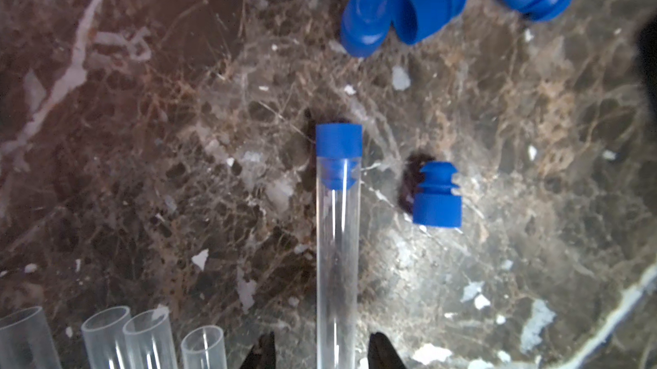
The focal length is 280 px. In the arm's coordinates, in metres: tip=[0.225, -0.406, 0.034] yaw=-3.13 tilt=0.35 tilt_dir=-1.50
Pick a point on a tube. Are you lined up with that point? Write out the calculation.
Tube: at (18, 334)
Where the gripper would land: (319, 316)
Error right in the image ≈ -0.119 m
Error up in the image ≈ -0.006 m
Image right, in the arm's axes = (cos(yaw), sin(yaw)) = (cos(-3.13), sin(-3.13)) = (-1.000, -0.012)
Image up, in the arm's axes = (-sin(yaw), cos(yaw)) = (0.012, -1.000)
Move = error right · image right + error up · image up = -0.119 · (-1.000, -0.012) + (-0.006) · (0.012, -1.000) = (0.119, 0.007) m
Target = tip + move = (0.225, -0.406) + (0.119, 0.007) = (0.344, -0.399) m
Length of the move = √(0.119² + 0.007²) = 0.119 m
Lined up (within 0.02 m)? 0.119 ≥ 0.02, so no
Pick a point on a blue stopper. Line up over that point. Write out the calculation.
Blue stopper: at (436, 206)
Where the gripper would land: (319, 316)
Error right in the image ≈ 0.039 m
Error up in the image ≈ 0.045 m
Image right, in the arm's axes = (cos(yaw), sin(yaw)) = (cos(-3.13), sin(-3.13)) = (-1.000, -0.012)
Image up, in the arm's axes = (-sin(yaw), cos(yaw)) = (0.012, -1.000)
Move = error right · image right + error up · image up = 0.039 · (-1.000, -0.012) + 0.045 · (0.012, -1.000) = (-0.038, -0.045) m
Target = tip + move = (0.225, -0.406) + (-0.038, -0.045) = (0.187, -0.451) m
Length of the move = √((-0.038)² + (-0.045)²) = 0.059 m
Lined up to begin with (within 0.02 m)? 0.059 ≥ 0.02, so no
